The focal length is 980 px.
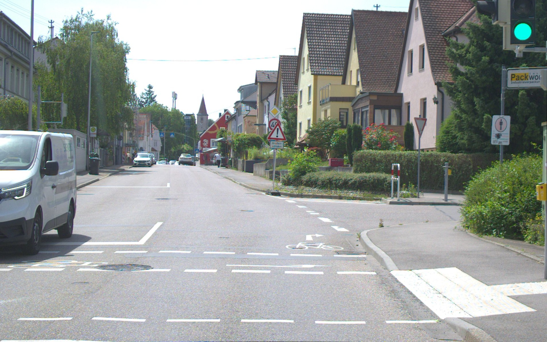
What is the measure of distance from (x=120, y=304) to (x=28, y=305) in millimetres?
991

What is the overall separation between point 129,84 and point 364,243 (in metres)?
57.6

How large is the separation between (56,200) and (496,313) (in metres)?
8.38

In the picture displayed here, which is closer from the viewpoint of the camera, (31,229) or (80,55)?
(31,229)

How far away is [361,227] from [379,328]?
46.1ft

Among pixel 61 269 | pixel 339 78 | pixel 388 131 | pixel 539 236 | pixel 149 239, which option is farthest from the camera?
pixel 339 78

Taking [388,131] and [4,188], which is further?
[388,131]

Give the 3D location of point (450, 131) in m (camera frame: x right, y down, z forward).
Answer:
(7.28, -1.47, 39.66)

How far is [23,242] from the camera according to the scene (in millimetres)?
14724

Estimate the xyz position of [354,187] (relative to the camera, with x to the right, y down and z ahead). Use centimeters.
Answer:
(321, 76, 3791)

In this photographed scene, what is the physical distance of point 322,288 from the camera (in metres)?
12.1

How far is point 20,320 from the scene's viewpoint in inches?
375

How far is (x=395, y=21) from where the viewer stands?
68.4 m

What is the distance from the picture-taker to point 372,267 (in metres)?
14.5

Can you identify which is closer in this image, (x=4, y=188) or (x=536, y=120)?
(x=4, y=188)

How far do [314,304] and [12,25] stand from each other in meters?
61.5

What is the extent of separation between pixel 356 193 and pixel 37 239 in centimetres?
2366

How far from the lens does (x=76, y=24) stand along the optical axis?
7149 cm

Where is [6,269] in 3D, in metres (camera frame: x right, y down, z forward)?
(-3.76, 1.44, 13.83)

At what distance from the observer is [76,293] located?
11.4m

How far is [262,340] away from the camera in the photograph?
852 cm

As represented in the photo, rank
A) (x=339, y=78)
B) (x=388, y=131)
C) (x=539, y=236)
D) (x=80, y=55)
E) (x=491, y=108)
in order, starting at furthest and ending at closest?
1. (x=339, y=78)
2. (x=80, y=55)
3. (x=388, y=131)
4. (x=491, y=108)
5. (x=539, y=236)

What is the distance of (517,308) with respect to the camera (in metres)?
9.94
